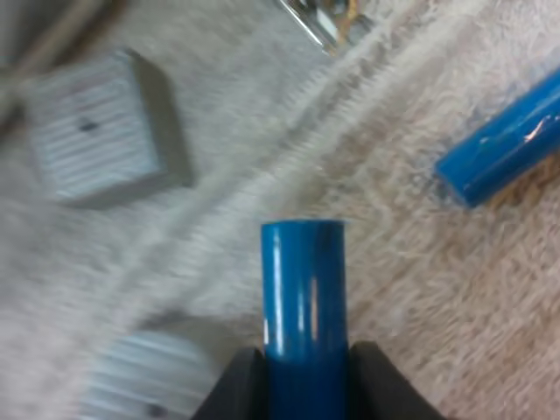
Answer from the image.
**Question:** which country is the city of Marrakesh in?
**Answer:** Marrakesh is in Morocco.

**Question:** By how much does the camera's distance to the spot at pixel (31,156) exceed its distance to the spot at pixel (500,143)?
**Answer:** 53 mm

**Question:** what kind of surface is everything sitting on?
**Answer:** A rough, light fuzzy surface, like fabric or carpet

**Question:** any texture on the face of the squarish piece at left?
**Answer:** Yes, it has fine parallel lines across it and a small dark spot near the middle.

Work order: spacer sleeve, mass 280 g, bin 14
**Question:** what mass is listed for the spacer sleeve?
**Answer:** 280 g

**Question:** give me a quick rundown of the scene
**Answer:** A blue cylinder is between the dark gripper fingers at the bottom, and another blue cylinder lies at the right. On the left are a grey block and, below it, a rounded pale grey piece. A bit of shiny metal shows at the top edge, and much of the image is blurry.

